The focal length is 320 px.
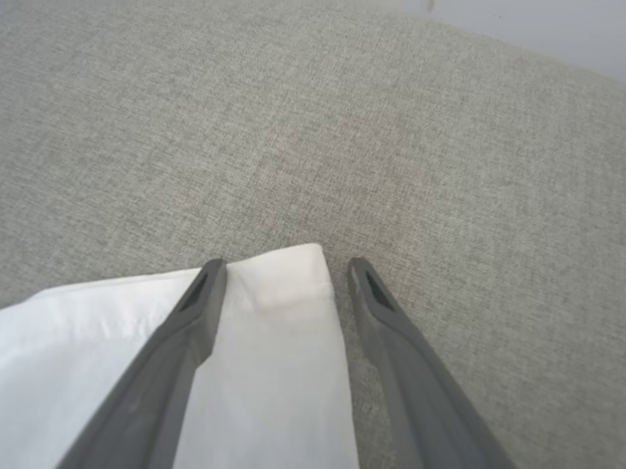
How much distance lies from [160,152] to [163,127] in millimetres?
11

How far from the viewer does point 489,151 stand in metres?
0.120

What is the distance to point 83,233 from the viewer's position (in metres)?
0.099

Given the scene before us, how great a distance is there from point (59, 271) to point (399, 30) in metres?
0.164

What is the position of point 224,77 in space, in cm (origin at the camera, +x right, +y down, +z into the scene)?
(-3.5, -6.3, 12.4)

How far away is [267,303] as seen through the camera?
0.311 ft

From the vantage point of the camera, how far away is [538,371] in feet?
0.310

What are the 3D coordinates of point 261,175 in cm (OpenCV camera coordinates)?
(-1.8, -2.0, 10.9)

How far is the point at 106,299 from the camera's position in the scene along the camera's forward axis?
0.297 ft

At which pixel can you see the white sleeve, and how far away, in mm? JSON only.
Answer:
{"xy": [272, 312], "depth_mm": 94}

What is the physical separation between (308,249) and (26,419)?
0.296 ft

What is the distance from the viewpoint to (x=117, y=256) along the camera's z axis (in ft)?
0.320

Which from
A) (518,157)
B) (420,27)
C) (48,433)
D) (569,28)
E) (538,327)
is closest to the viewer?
(48,433)

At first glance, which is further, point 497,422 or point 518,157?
point 518,157

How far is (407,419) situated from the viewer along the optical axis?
6.4 cm

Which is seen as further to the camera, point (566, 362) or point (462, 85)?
point (462, 85)

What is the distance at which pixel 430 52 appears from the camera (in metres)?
0.138

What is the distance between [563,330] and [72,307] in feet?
0.483
